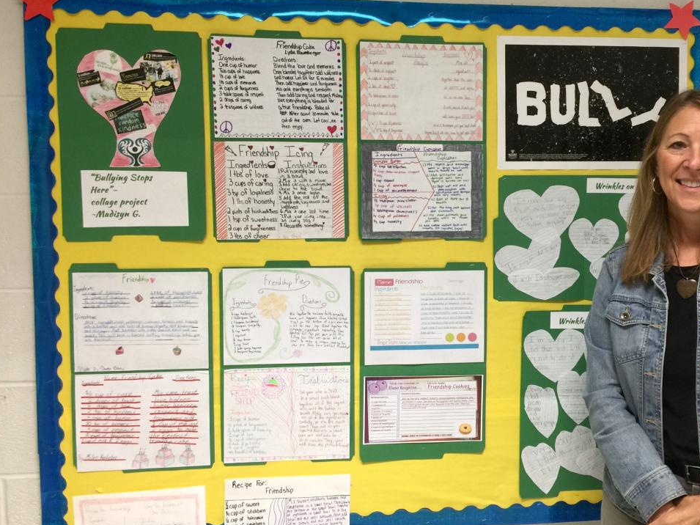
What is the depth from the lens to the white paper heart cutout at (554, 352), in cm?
166.5
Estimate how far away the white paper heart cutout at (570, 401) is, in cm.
167.7
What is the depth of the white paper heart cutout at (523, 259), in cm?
164.5
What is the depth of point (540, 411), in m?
1.67
